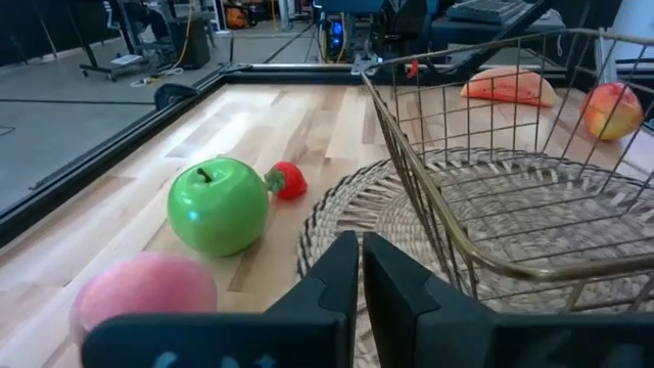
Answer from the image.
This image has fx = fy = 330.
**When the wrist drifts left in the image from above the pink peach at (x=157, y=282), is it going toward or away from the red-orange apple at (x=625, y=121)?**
Away from

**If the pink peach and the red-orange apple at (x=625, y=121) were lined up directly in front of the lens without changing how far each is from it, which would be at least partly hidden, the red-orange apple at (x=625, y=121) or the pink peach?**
The red-orange apple

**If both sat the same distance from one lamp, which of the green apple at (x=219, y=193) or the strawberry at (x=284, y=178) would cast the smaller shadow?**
The strawberry

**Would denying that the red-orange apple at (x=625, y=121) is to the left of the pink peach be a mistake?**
No

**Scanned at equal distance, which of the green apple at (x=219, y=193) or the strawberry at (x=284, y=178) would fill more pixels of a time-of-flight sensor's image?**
The green apple

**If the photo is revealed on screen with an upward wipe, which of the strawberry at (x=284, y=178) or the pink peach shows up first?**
The pink peach

